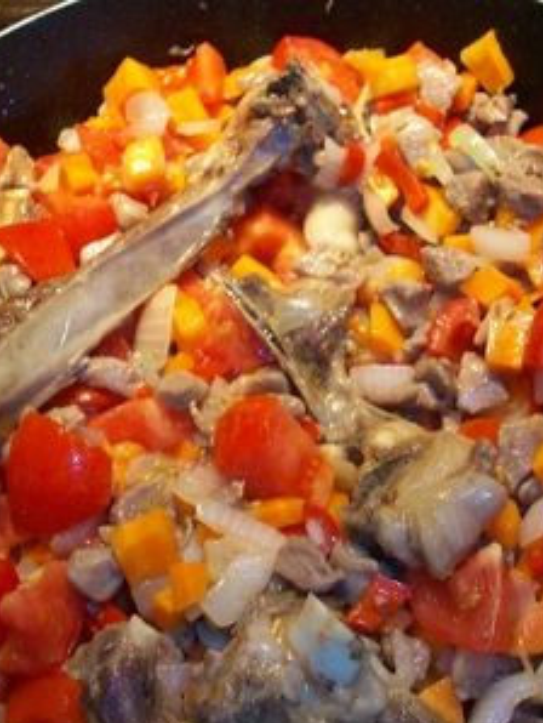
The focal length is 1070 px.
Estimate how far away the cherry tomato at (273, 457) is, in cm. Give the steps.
Endpoints: (213, 460), (326, 460)
Physical span ≈ 3.2 cm
Span in pixels = 326 - 213 = 113 px
Distance from the camera = focal length * physical span / span in pixels = 1070 * 3.2 / 113 = 30.3 cm
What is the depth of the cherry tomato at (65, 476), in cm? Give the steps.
Endpoints: (38, 413), (38, 539)
Physical span ≈ 3.5 cm
Span in pixels = 539 - 413 = 126 px
Distance from the camera = focal length * physical span / span in pixels = 1070 * 3.5 / 126 = 29.7 cm
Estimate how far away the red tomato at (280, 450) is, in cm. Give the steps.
Endpoints: (213, 460), (326, 460)
Physical span ≈ 3.2 cm
Span in pixels = 326 - 213 = 113 px
Distance from the camera = focal length * physical span / span in pixels = 1070 * 3.2 / 113 = 30.3 cm
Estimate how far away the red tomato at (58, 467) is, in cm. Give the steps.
Endpoints: (38, 412), (38, 539)
Physical span ≈ 3.5 cm
Span in pixels = 539 - 412 = 127 px
Distance from the camera = focal length * physical span / span in pixels = 1070 * 3.5 / 127 = 29.5 cm
